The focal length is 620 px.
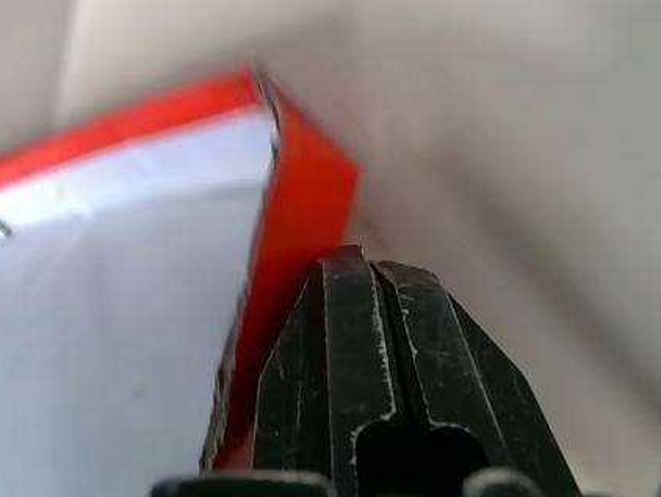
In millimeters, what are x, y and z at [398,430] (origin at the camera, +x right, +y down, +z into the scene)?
(7, 18, 62)

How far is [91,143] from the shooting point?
0.15 meters

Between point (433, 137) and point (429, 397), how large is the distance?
0.06 meters

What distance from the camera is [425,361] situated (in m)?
0.07

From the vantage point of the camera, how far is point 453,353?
0.07 m

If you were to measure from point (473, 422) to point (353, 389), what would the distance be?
0.041 feet

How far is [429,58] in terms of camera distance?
0.11 m

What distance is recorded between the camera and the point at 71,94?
0.18 meters

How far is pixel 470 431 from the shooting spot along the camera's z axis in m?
0.06

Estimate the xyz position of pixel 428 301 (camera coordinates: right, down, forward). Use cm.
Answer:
(1.2, 0.6, 7.6)

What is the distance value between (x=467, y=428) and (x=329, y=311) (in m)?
0.02

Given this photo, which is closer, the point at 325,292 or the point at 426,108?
the point at 325,292

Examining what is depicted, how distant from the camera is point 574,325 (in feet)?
0.32

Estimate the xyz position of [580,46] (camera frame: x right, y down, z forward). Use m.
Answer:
(0.038, -0.031, 0.094)

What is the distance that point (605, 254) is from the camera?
9.4 cm

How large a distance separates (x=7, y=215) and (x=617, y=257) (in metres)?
0.17

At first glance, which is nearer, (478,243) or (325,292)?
(325,292)

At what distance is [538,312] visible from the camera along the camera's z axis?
10.1 centimetres

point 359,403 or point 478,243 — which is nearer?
point 359,403

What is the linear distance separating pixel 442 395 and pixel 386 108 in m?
0.06
